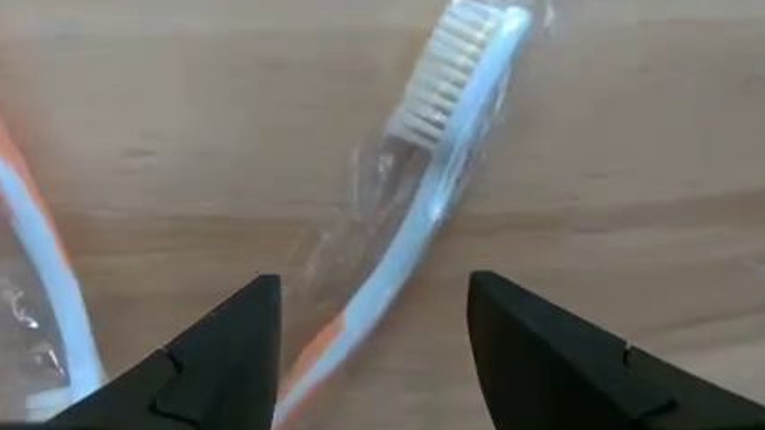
How much should the end effector move right or left, up or down, and forward or back to get to the orange-and-white brush at (x=416, y=212)? Roughly is fine. right: 1 centimeter, then up: 1 centimeter, then forward: 2 centimeters
